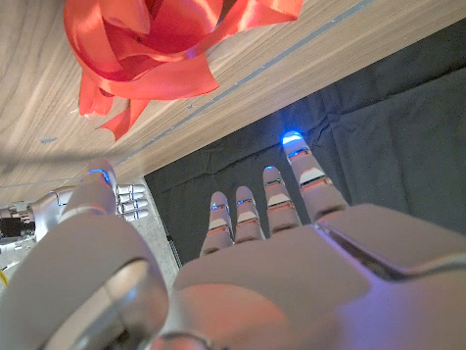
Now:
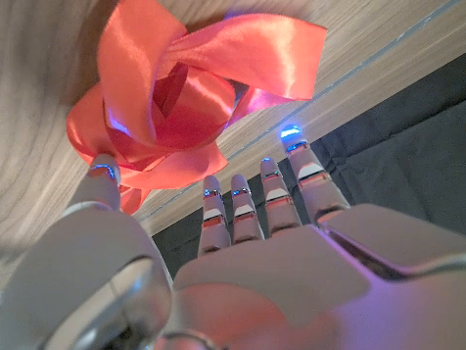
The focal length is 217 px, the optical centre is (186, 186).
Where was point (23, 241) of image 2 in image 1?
[16, 150]
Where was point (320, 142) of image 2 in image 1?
[318, 95]
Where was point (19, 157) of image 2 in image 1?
[7, 43]
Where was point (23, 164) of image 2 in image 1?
[12, 52]
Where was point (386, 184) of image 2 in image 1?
[372, 146]
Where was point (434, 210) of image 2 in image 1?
[409, 174]
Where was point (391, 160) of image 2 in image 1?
[383, 121]
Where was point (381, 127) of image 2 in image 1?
[381, 86]
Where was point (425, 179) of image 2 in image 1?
[409, 144]
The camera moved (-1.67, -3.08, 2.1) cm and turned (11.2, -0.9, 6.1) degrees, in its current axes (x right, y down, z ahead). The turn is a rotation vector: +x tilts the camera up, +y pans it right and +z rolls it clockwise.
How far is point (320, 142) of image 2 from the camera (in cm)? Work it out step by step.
In image 1: (318, 95)
Lens distortion: small, but non-square pixels can throw off triangulation
Estimated depth ≈ 57.5 cm
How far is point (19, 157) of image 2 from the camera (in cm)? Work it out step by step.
In image 1: (7, 43)
Lens distortion: small, but non-square pixels can throw off triangulation
Estimated depth ≈ 15.8 cm
